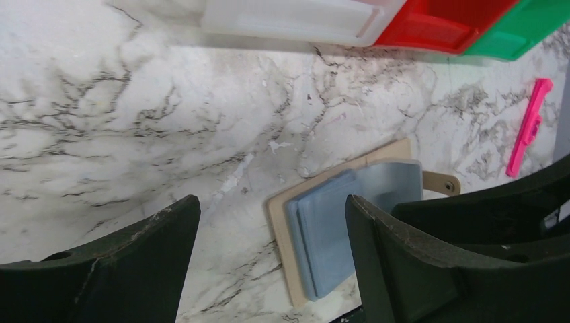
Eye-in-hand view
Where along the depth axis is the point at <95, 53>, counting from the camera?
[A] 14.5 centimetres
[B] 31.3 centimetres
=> A
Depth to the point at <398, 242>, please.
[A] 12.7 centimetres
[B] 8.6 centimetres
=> B
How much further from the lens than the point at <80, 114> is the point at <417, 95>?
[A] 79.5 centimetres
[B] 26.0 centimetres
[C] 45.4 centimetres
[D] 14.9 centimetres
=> D
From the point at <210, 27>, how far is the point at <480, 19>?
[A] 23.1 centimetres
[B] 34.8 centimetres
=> A
